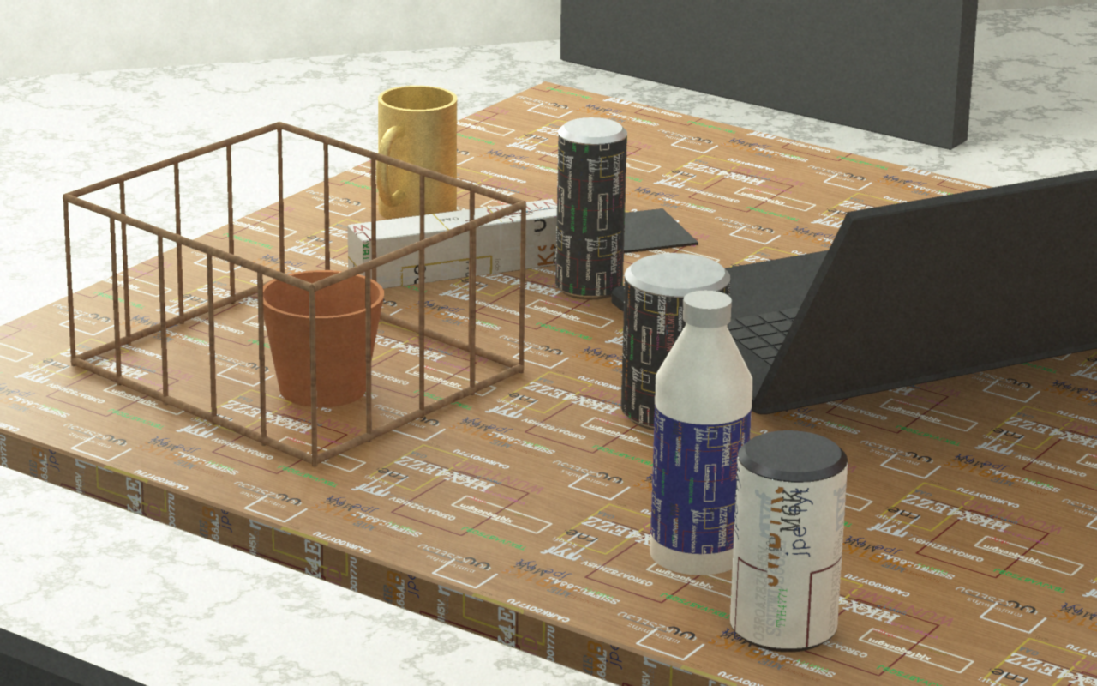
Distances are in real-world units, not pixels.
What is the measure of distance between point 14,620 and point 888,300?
55.37 inches

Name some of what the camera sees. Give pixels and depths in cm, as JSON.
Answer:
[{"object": "can", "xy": [788, 540], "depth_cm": 179.6}]

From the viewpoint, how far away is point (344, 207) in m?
2.510

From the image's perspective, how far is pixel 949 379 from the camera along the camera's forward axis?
2.209 metres

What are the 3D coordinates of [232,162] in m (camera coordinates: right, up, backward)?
(-0.472, 0.270, -4.493)

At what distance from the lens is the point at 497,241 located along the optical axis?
2372 millimetres

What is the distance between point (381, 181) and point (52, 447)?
1.496ft

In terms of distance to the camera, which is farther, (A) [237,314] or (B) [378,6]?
(B) [378,6]

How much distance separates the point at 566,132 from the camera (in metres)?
2.293

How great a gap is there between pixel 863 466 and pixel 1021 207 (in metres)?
0.208

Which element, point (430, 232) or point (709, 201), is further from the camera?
point (709, 201)

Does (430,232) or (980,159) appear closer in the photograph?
(430,232)

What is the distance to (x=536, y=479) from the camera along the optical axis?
80.48 inches

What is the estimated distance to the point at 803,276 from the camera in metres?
2.356

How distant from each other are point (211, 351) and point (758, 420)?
1.279 feet

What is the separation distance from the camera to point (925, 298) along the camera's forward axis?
2102 mm

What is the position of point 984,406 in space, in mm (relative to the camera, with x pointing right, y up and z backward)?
(314, -46, -2166)

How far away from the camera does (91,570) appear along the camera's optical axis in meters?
3.298
